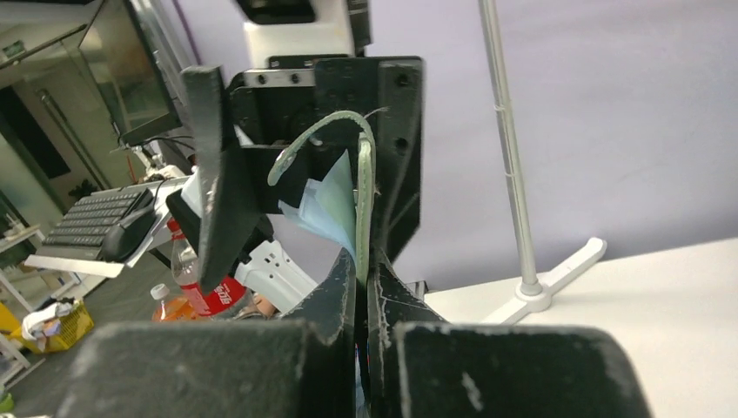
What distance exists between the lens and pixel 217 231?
19.8 cm

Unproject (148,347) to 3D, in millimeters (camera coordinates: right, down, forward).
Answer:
(-19, 12, 33)

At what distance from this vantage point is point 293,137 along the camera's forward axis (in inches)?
9.25

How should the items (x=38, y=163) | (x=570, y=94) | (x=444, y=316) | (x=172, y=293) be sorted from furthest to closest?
1. (x=38, y=163)
2. (x=172, y=293)
3. (x=444, y=316)
4. (x=570, y=94)

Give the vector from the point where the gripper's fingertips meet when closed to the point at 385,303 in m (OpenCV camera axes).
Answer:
(0.006, 0.005, -0.061)

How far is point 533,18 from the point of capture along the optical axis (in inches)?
22.48

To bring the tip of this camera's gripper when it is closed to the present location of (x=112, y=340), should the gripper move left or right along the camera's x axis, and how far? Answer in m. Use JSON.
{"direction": "left", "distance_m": 0.021}

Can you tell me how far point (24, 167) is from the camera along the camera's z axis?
4.106 meters

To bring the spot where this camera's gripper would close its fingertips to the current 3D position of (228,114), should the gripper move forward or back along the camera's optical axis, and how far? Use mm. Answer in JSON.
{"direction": "forward", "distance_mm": 59}

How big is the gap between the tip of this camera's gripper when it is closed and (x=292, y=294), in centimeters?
37.0

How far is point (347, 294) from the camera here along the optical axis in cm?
9.5

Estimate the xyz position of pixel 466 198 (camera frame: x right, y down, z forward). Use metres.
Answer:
(0.192, -0.022, 0.726)

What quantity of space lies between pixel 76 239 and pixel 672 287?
3.339ft

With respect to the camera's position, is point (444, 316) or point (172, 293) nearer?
point (444, 316)

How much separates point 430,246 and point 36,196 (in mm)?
5128

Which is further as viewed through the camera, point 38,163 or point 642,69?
point 38,163

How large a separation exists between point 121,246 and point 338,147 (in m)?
0.485

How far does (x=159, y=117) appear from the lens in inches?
23.43

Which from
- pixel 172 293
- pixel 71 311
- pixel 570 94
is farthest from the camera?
pixel 71 311

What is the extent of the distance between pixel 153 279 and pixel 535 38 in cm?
380.1

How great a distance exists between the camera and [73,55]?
13.154 ft

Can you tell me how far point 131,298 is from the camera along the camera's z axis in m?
3.294

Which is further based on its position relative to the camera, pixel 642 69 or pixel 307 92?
pixel 642 69

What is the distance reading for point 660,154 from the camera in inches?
24.93

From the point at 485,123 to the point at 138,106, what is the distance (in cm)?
59.2

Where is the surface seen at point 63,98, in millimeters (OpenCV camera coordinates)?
(-3308, -1216, 4065)

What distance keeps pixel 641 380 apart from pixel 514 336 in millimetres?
604
